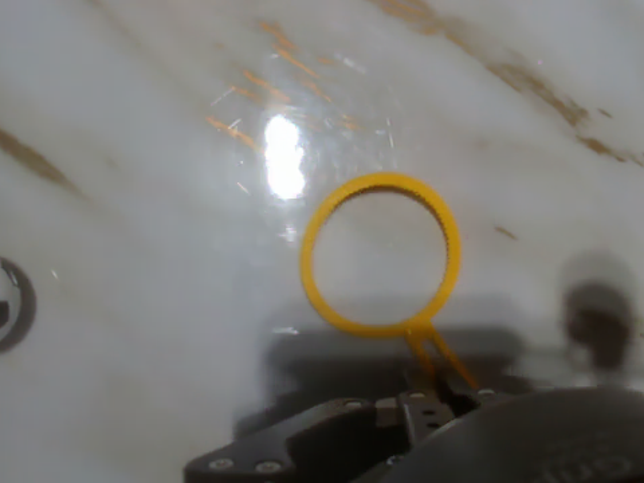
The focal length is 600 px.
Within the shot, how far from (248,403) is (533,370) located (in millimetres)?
107

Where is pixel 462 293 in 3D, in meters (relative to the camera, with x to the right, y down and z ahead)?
(0.052, 0.019, 0.226)

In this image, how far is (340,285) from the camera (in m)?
0.22

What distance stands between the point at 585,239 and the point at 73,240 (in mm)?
189

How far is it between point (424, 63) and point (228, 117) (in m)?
0.07

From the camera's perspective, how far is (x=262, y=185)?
0.22m

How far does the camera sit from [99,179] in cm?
22.0

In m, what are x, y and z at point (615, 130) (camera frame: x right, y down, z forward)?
(0.110, -0.042, 0.229)

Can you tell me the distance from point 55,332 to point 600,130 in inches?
8.43

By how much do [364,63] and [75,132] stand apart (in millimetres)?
108

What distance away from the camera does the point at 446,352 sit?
0.742 ft

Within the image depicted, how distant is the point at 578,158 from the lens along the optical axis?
0.23 meters

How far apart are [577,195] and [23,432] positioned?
221 millimetres

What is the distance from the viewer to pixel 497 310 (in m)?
0.23

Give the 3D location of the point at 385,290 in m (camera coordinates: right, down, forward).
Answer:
(0.024, 0.018, 0.225)

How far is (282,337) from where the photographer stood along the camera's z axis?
0.22 meters

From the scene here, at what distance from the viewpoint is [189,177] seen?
222 mm

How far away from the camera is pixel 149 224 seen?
221 mm
